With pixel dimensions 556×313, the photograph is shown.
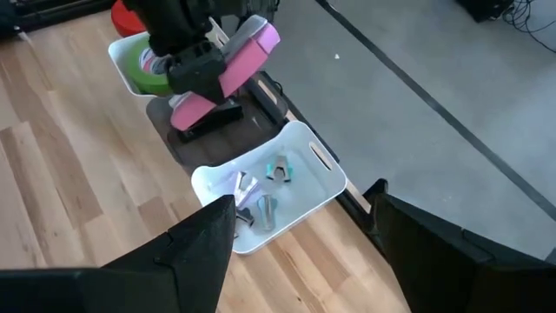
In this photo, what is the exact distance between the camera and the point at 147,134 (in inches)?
19.81

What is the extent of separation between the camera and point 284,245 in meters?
0.440

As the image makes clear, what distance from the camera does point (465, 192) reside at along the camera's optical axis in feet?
4.986

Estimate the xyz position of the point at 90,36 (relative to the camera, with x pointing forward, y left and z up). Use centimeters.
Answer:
(59.8, 41.4, 25.8)

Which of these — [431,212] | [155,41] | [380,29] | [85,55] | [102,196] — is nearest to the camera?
[155,41]

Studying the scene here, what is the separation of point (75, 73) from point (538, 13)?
314.1 cm

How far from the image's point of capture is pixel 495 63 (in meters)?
2.061

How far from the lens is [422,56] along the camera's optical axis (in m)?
2.015

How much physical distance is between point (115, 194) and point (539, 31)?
10.301 ft

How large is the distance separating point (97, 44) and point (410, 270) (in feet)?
2.357

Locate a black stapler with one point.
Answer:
(213,117)

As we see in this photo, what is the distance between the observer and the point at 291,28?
2003 millimetres

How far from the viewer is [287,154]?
1.656 ft

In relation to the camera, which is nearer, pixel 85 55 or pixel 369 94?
pixel 85 55

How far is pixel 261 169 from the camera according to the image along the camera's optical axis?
19.04 inches

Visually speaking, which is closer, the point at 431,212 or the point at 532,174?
the point at 431,212

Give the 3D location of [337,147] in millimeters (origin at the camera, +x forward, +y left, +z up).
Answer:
(1570, -304, 53)

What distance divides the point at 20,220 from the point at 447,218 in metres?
1.623
